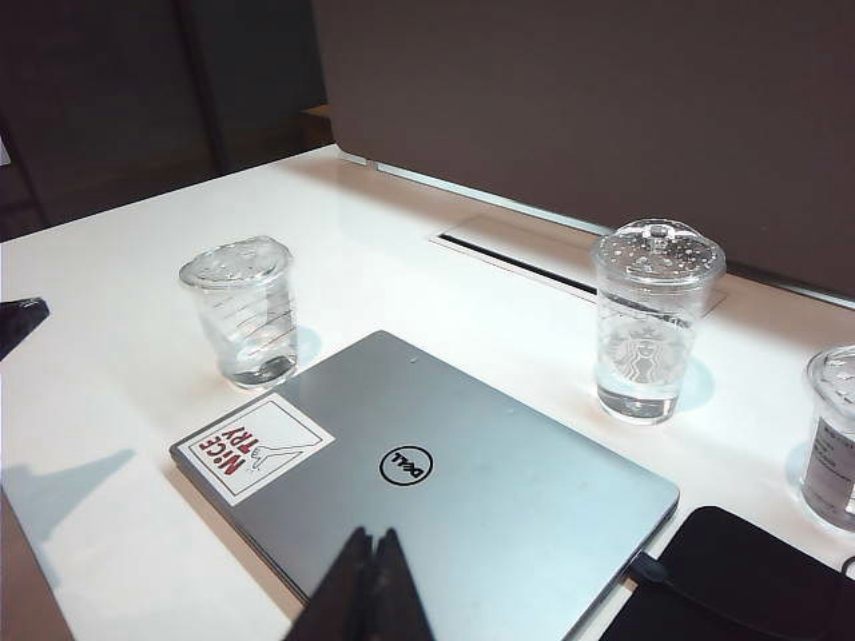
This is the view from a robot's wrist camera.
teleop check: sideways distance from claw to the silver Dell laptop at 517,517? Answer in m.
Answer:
My estimate is 0.060 metres right.
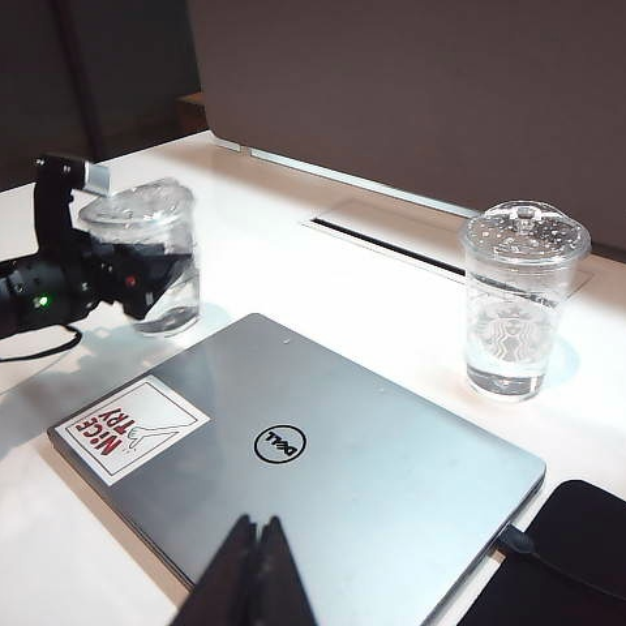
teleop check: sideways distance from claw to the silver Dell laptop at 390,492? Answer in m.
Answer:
My estimate is 0.054 metres right.
